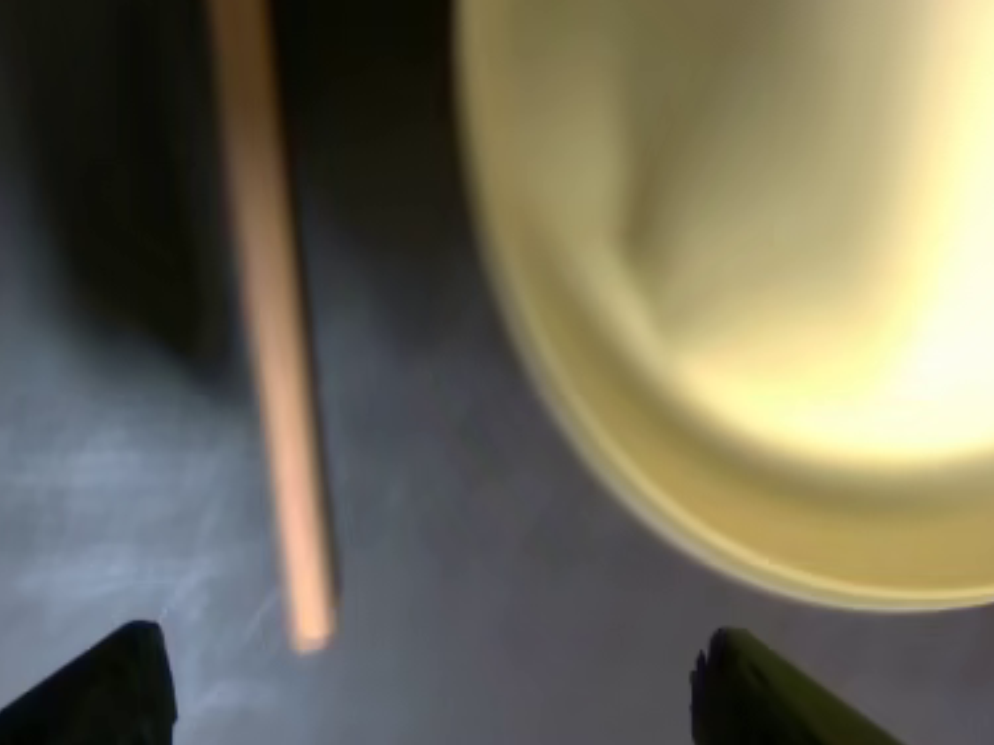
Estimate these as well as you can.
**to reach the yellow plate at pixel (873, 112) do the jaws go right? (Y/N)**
Y

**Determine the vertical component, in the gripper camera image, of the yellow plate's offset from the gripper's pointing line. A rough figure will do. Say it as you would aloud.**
up: five centimetres

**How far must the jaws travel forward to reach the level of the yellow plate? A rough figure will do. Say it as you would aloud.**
six centimetres

